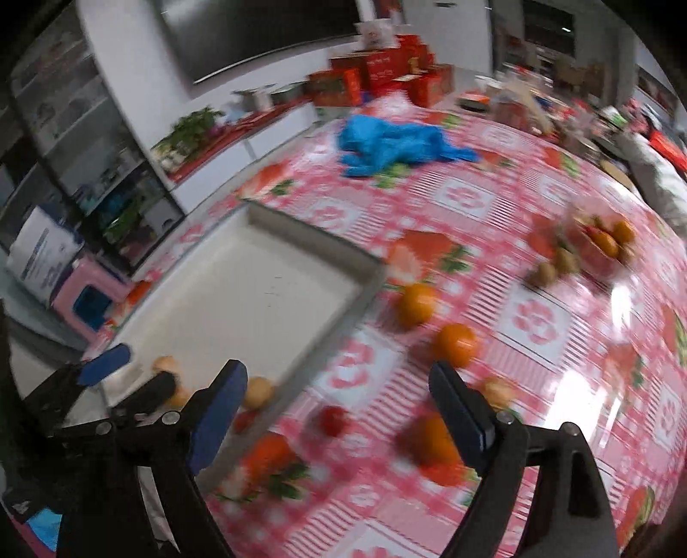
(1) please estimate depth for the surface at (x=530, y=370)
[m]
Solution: 0.166 m
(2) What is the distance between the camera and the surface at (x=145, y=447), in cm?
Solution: 5.6 cm
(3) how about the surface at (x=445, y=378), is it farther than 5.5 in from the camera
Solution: No
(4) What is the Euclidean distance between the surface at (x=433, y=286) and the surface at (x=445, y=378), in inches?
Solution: 5.7 in
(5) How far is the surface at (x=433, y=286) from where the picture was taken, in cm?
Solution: 22.8 cm
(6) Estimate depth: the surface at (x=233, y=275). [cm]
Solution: 27.8 cm
